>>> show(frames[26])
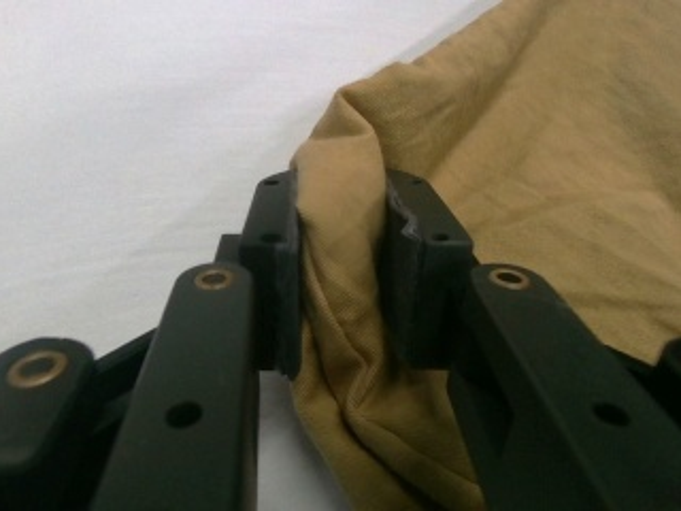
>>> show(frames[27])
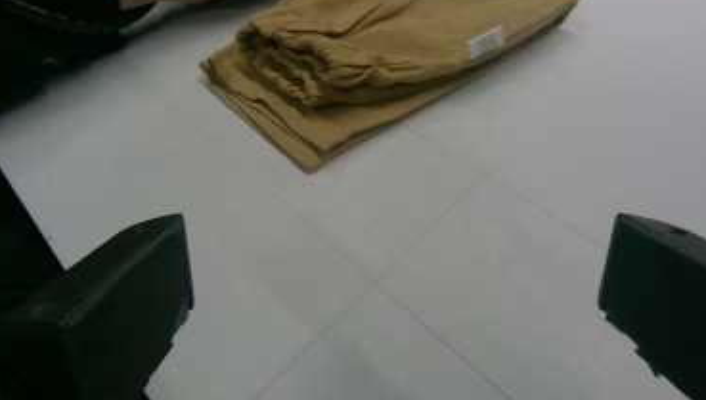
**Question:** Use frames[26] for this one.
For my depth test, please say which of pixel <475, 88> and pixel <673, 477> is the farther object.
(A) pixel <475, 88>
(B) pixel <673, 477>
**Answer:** (A) pixel <475, 88>

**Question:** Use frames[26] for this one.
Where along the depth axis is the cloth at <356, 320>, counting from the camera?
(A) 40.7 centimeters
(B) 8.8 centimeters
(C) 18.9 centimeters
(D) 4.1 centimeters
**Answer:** (B) 8.8 centimeters

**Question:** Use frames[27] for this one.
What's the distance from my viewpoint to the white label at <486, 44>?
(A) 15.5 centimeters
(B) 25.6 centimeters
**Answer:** (B) 25.6 centimeters

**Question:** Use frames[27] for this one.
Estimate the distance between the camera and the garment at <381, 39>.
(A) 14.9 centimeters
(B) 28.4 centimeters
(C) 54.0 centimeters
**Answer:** (B) 28.4 centimeters

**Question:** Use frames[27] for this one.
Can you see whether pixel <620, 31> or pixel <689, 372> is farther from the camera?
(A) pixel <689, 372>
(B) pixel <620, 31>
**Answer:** (B) pixel <620, 31>

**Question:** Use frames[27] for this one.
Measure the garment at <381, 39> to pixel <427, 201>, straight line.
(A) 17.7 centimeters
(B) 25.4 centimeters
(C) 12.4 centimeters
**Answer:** (C) 12.4 centimeters

